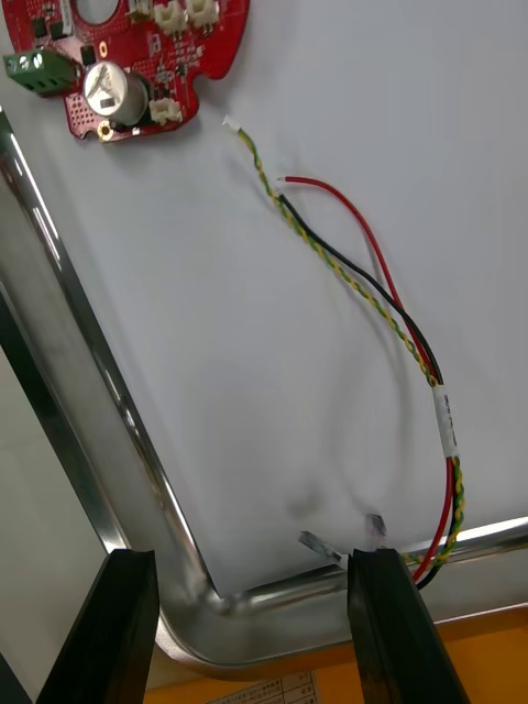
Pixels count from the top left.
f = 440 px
<question>What's the camera's distance to the round red circuit board located at x=132, y=55, in cm?</question>
<answer>The distance between the camera and the round red circuit board located at x=132, y=55 comes out to 14.7 centimeters.</answer>
<question>farther from camera: point x=76, y=685 than point x=54, y=484? Write 1 for yes and 0 for no.</question>
<answer>0</answer>
<question>Am I right that point x=510, y=100 is closer to the camera than point x=54, y=541, or not? Write 1 for yes and 0 for no.</question>
<answer>1</answer>
<question>Estimate the distance from the camera to point x=21, y=59. Give it in cm.</question>
<answer>The distance from the camera to point x=21, y=59 is 14.4 centimeters.</answer>
<question>Estimate the camera's range to point x=447, y=100. Give it in cm.</question>
<answer>From the viewpoint of this photo, point x=447, y=100 is 15.1 centimeters away.</answer>
<question>Point x=287, y=108 is how far from the camera, in cm?</question>
<answer>From the lens, point x=287, y=108 is about 15.5 centimeters away.</answer>
